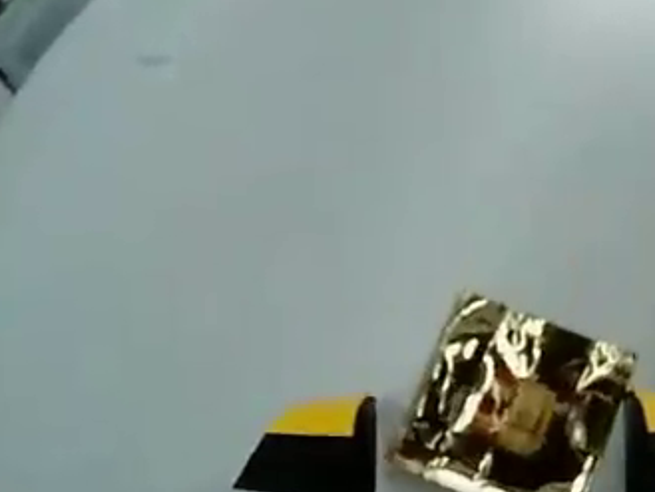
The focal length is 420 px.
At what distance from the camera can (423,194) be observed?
15.9 cm

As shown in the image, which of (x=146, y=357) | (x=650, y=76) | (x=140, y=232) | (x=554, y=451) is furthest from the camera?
(x=140, y=232)

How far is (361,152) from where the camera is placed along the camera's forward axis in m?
0.181

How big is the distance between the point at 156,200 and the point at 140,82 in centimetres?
14.9

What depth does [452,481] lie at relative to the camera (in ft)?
0.374

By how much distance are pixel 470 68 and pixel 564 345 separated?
0.435ft

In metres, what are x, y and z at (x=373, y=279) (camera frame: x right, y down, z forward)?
(0.017, 0.012, 0.153)

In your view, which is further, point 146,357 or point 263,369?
point 146,357

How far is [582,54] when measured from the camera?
156 mm

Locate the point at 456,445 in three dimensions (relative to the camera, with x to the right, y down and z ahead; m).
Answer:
(0.036, 0.063, 0.118)

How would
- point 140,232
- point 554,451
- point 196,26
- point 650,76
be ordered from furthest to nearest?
1. point 196,26
2. point 140,232
3. point 650,76
4. point 554,451

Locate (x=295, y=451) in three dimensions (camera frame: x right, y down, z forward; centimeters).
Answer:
(-1.0, 4.5, 8.7)

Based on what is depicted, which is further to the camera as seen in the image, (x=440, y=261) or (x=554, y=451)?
(x=440, y=261)

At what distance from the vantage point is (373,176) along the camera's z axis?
17.2 cm

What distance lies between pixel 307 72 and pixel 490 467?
0.206m

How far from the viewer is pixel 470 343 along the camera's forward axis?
0.129m

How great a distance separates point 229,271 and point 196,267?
0.072 feet

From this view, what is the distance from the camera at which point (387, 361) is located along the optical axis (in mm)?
139

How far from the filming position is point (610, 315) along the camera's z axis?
0.111 m

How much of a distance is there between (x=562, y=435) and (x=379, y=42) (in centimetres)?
20.4

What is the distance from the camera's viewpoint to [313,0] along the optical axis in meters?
0.260

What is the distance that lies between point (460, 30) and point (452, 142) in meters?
0.076

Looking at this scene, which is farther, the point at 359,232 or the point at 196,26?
the point at 196,26
